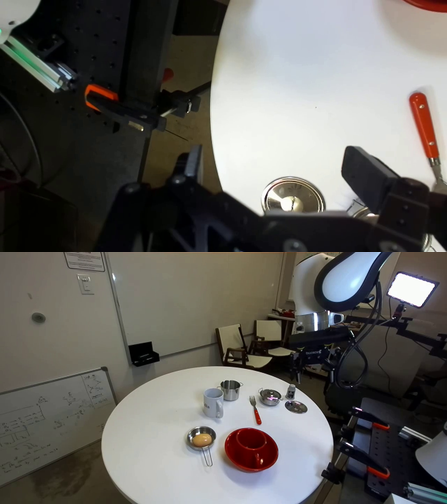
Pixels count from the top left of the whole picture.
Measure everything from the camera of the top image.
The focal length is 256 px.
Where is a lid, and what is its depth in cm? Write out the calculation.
Position in the image: (303, 190)
Edges: (262, 194), (322, 195)
Size in pixels = √((322 - 262)² + (195 - 194)²) = 60 px
Actual size ≈ 9.5 cm
Depth = focal length × actual size / size in pixels = 256 × 9.5 / 60 = 40.5 cm
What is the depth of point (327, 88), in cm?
34.8
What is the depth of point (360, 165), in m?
0.14
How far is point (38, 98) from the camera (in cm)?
36.4
